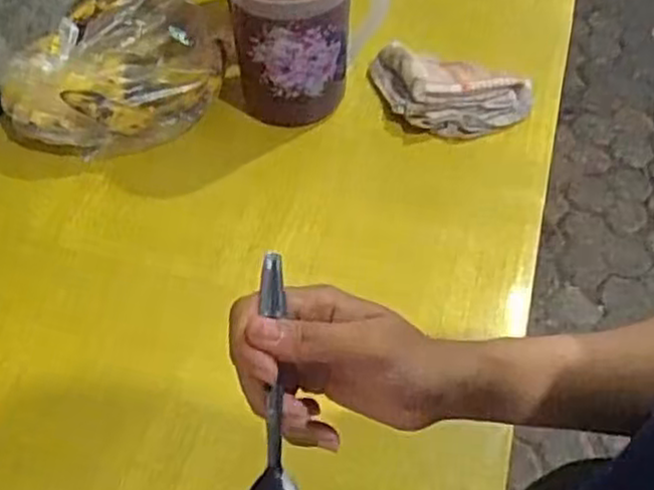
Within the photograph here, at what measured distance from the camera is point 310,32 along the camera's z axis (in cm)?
67.5

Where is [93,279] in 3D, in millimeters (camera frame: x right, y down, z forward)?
(-220, 32, 688)

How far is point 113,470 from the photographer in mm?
585

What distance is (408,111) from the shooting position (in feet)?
2.532

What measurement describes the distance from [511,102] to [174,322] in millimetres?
410

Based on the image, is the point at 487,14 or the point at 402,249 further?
the point at 487,14

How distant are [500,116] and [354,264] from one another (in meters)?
0.233

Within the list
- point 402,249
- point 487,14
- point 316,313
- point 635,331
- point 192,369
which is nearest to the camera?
point 316,313

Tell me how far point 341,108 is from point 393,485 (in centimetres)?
39.2

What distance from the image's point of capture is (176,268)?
2.272 ft

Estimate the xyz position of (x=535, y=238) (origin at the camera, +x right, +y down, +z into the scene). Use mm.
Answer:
(194, -7, 712)

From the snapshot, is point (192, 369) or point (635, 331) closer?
point (635, 331)

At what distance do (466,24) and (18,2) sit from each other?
56.6 centimetres

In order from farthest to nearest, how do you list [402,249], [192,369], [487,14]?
[487,14] > [402,249] > [192,369]

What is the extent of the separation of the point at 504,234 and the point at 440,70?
7.47 inches

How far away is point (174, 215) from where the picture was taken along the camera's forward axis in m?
0.725

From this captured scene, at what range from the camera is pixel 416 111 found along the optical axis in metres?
0.765

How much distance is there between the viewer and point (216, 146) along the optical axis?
2.517 ft

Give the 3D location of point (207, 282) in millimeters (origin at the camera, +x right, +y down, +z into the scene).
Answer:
(-111, 34, 683)

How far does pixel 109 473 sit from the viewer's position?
584 millimetres

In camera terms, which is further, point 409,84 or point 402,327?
point 409,84

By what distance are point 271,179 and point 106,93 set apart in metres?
0.186

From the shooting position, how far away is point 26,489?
58.0 cm
